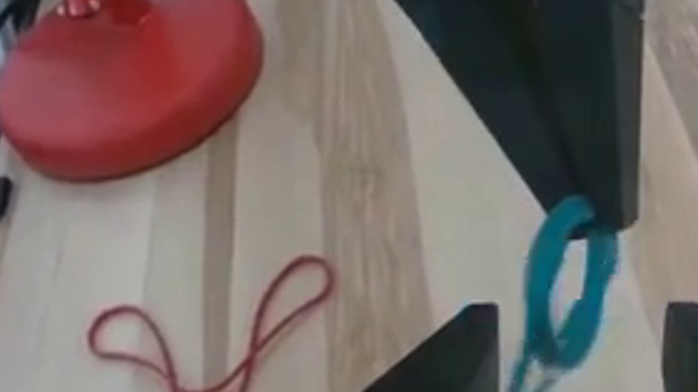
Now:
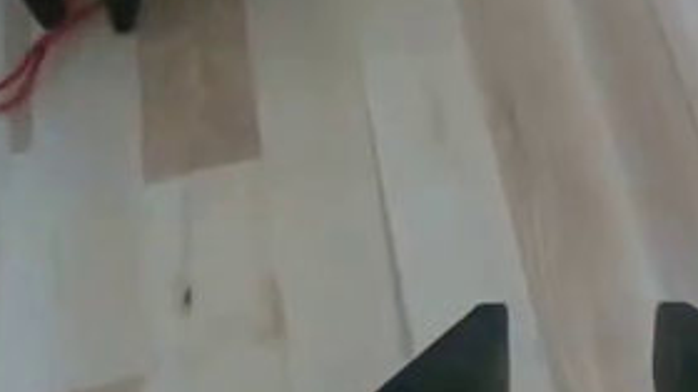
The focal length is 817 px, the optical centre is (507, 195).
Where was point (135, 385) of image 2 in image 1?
out of view
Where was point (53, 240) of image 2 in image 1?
out of view
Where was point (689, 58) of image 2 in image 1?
out of view
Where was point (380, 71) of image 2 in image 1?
[570, 382]
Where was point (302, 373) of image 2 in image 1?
out of view
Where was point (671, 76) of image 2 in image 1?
out of view
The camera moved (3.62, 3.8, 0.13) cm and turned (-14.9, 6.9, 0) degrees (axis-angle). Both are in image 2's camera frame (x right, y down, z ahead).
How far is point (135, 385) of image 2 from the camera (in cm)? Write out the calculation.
Match in image 1: out of view, so can't triangulate
Depth ≈ 28.3 cm
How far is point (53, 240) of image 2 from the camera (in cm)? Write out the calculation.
Match in image 1: out of view, so can't triangulate
Depth ≈ 30.4 cm
